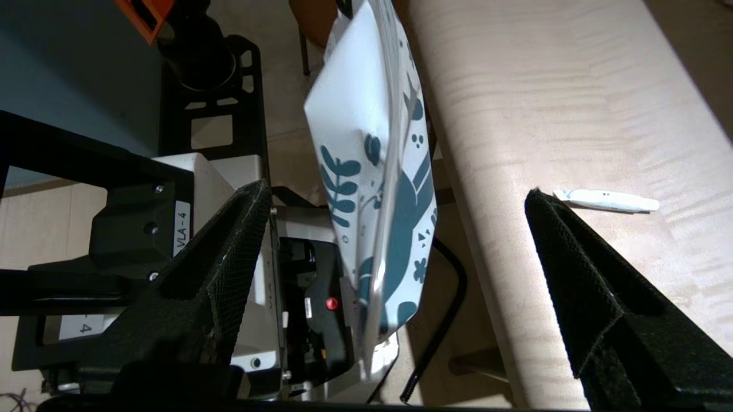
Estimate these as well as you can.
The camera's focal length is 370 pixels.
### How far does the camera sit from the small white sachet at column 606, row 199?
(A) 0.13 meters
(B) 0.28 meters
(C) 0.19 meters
(B)

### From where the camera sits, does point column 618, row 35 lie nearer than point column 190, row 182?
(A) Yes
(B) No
(B)

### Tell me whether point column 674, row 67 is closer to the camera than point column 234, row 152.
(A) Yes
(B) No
(A)

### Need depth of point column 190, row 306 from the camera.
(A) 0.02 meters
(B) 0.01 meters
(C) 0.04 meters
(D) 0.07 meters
(D)

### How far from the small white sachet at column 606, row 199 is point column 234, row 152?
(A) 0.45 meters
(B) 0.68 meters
(A)

